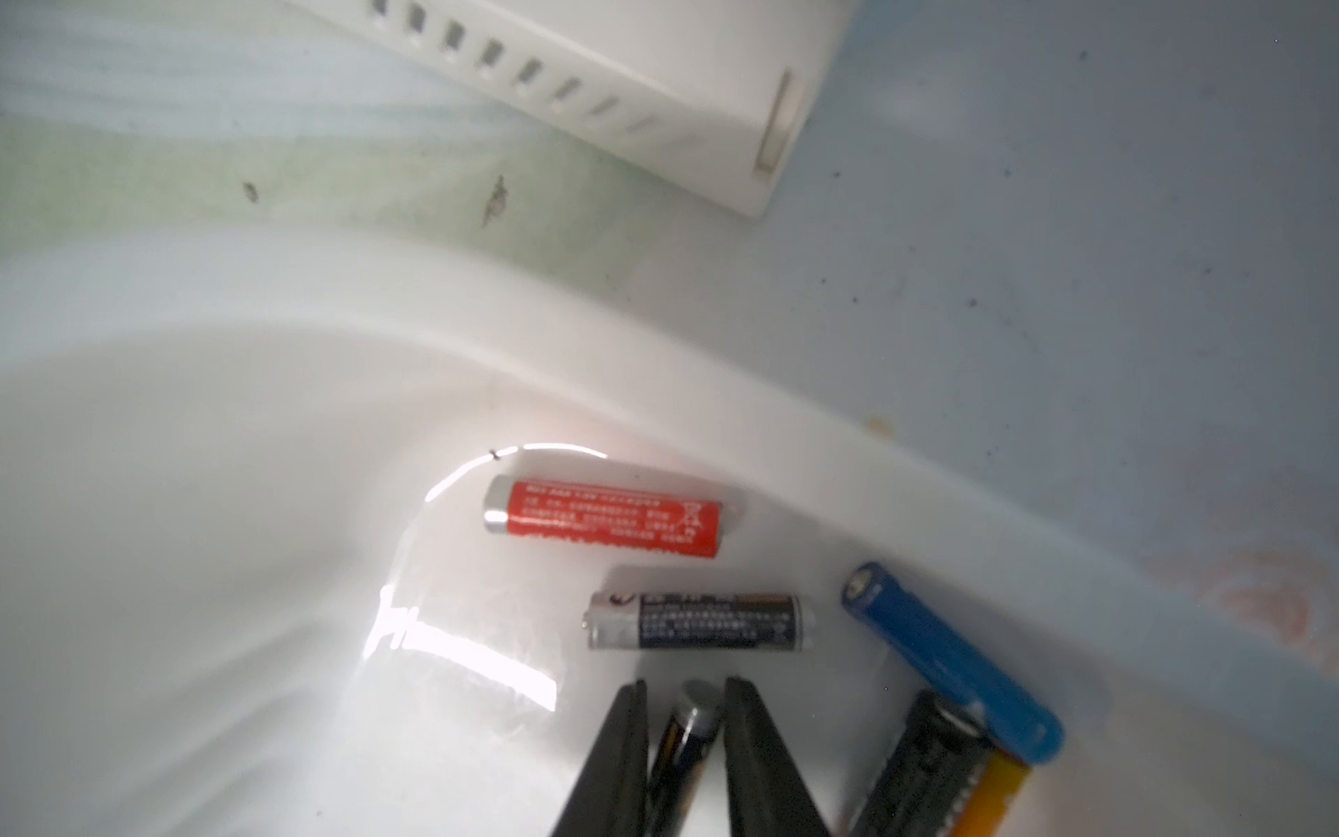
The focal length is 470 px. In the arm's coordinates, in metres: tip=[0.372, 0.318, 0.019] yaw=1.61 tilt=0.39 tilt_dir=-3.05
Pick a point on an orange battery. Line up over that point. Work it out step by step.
Orange battery: at (1006, 771)
Spot straight below the gripper: (675, 698)
Error right in the image ≈ 0.064 m
Error up in the image ≈ -0.010 m
Image right, in the arm's axes = (cos(yaw), sin(yaw)) = (cos(1.61), sin(1.61)) = (-0.039, 0.999)
Image up, in the arm's axes = (-sin(yaw), cos(yaw)) = (-0.999, -0.039)
Move = error right · image right + error up · image up = 0.064 · (-0.039, 0.999) + (-0.010) · (-0.999, -0.039) = (0.007, 0.064) m
Goal = tip + move = (0.372, 0.318) + (0.007, 0.064) = (0.379, 0.382) m
Distance to move = √(0.007² + 0.064²) = 0.064 m
Lined up before moving (within 0.02 m)? 0.064 ≥ 0.02, so no
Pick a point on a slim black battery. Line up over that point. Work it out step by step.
Slim black battery: at (932, 771)
Spot straight below the gripper: (675, 698)
Error right in the image ≈ 0.049 m
Error up in the image ≈ -0.009 m
Image right, in the arm's axes = (cos(yaw), sin(yaw)) = (cos(1.61), sin(1.61)) = (-0.039, 0.999)
Image up, in the arm's axes = (-sin(yaw), cos(yaw)) = (-0.999, -0.039)
Move = error right · image right + error up · image up = 0.049 · (-0.039, 0.999) + (-0.009) · (-0.999, -0.039) = (0.007, 0.049) m
Goal = tip + move = (0.372, 0.318) + (0.007, 0.049) = (0.379, 0.367) m
Distance to move = √(0.007² + 0.049²) = 0.049 m
Lined up before moving (within 0.02 m)? 0.049 ≥ 0.02, so no
